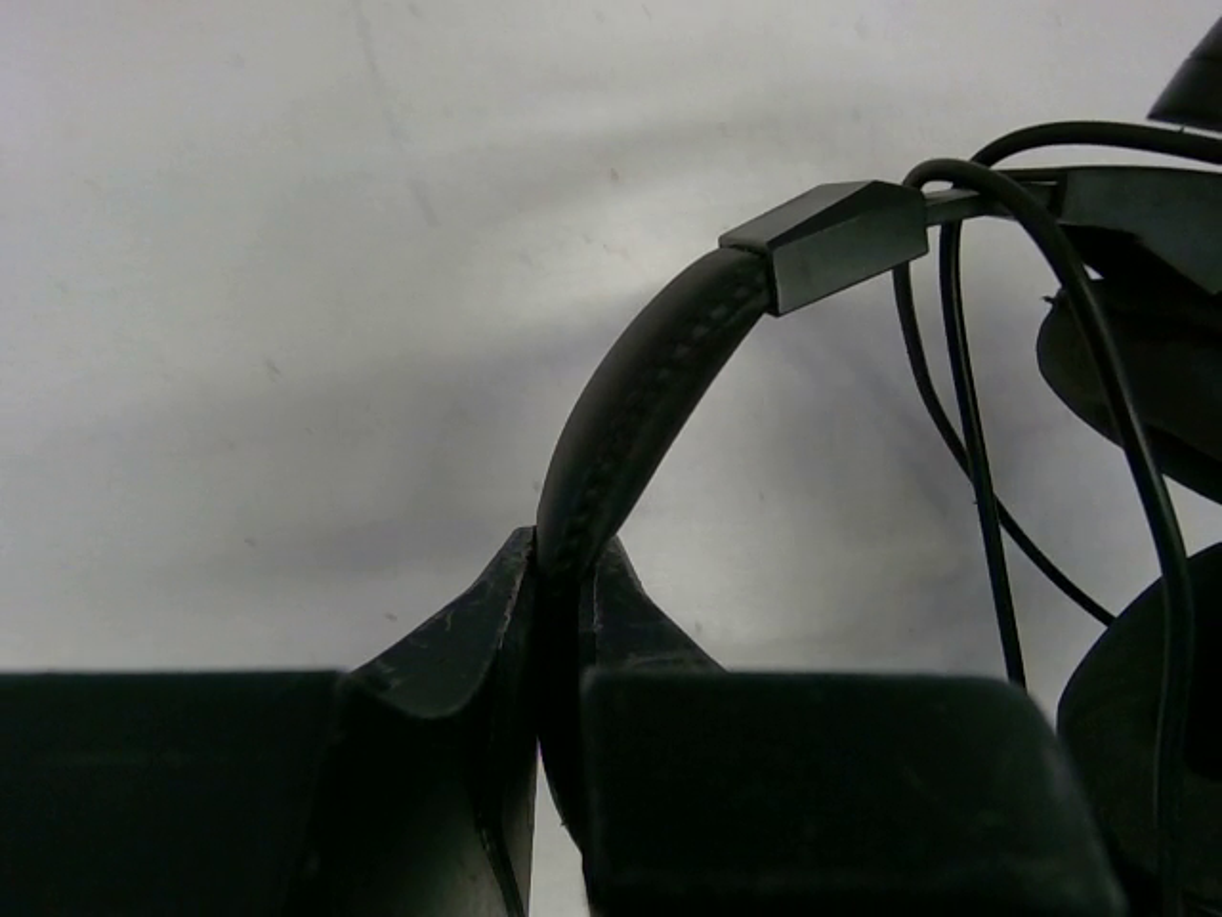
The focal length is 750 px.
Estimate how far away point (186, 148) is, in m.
0.21
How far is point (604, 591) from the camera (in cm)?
10.6
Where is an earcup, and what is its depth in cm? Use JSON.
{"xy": [1146, 365], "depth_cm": 12.7}
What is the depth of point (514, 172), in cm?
21.2
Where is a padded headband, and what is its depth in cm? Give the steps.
Position in the image: (640, 392)
Endpoints: (535, 557), (741, 249)
Size in the image = sqrt((741 - 535)^2 + (557 - 249)^2) = 371 px
Actual size: about 5.6 cm
Distance from the camera = focal length * actual size / size in the image = 750 * 5.6 / 371 = 11.3 cm
